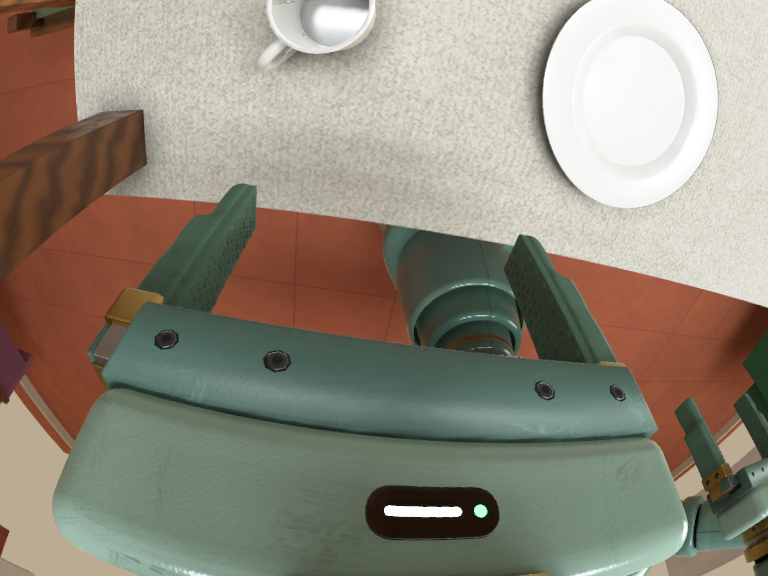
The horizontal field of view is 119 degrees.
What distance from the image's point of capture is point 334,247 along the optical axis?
1392mm

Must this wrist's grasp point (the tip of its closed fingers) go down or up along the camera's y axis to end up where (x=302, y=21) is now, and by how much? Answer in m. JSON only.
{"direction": "up", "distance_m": 0.229}

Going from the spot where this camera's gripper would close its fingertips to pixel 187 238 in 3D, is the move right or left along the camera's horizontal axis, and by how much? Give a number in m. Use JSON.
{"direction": "left", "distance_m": 0.062}

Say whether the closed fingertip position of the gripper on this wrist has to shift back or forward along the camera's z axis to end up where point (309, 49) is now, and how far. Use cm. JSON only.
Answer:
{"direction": "forward", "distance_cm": 7.7}

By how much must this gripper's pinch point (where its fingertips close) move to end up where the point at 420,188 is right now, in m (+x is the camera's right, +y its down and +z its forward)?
(0.038, -0.085, 0.245)

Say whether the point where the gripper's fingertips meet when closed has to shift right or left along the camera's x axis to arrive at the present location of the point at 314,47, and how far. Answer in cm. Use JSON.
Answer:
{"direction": "left", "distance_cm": 5.7}

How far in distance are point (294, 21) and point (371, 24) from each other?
0.074 meters

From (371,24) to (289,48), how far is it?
3.21 inches

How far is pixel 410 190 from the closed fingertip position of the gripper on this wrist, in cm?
26.1

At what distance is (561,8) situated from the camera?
0.267 m

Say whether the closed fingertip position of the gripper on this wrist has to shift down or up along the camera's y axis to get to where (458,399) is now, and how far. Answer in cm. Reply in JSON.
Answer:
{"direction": "down", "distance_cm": 4.4}

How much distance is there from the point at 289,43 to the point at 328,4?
0.329ft

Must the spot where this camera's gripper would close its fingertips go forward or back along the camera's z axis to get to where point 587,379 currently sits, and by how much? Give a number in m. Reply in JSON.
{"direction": "back", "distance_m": 0.081}

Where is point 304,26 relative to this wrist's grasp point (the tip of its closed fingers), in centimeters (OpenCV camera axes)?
(-7.8, -22.4, 13.4)

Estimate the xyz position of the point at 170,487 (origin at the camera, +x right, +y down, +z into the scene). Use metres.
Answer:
(-0.028, 0.026, 0.038)

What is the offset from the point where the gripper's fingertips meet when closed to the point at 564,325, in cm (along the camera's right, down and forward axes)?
(5.6, 3.7, -4.2)

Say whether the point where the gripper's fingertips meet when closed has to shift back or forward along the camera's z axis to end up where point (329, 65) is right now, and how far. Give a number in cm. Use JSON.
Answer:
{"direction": "forward", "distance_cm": 16.4}

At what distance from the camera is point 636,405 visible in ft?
0.217

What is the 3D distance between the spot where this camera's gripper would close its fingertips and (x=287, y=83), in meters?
0.270

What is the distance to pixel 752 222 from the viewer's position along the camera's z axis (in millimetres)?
391
